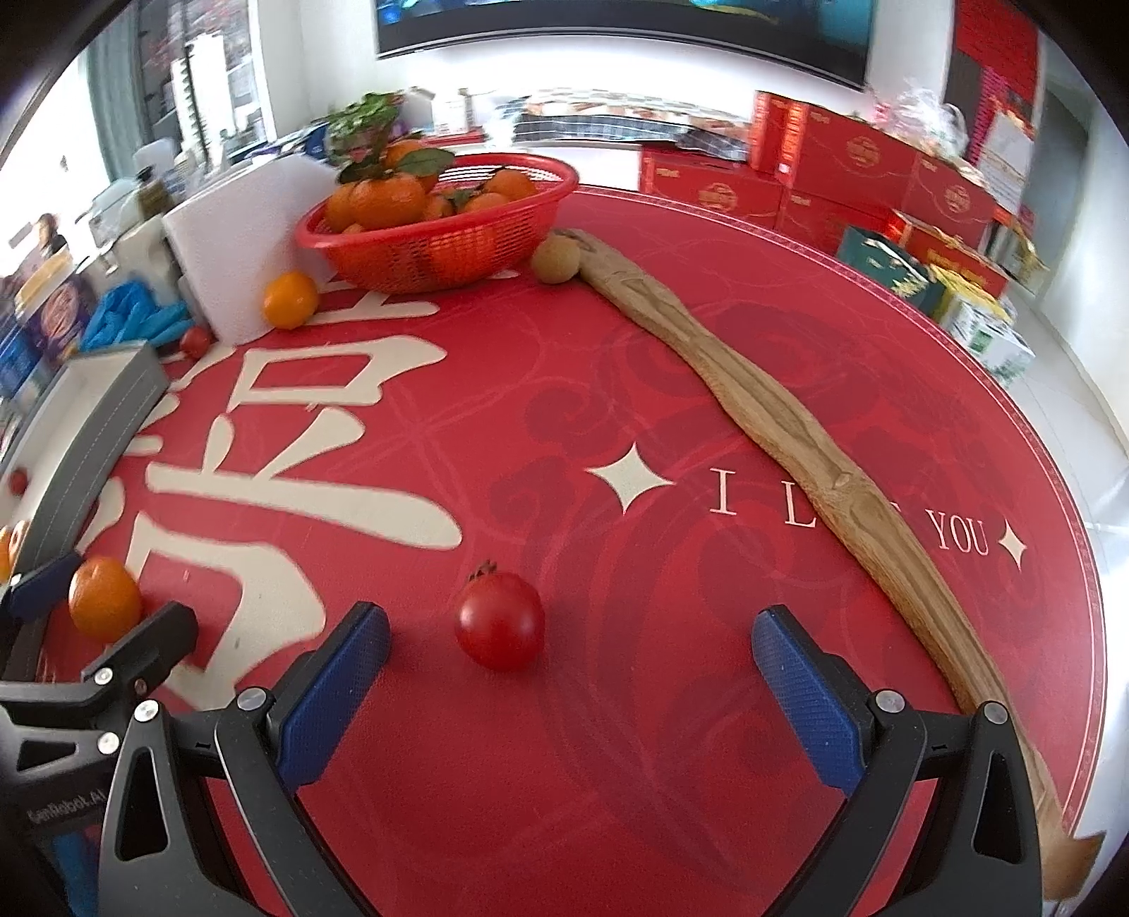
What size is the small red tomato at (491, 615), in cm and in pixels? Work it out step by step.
Physical size ≈ 2.3 cm
Edge pixels: (457, 597), (541, 643)
Size in the image = √((541 - 457)² + (643 - 597)²) = 96 px
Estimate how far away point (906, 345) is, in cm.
20.1
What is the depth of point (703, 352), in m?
0.17
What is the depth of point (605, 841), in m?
0.08
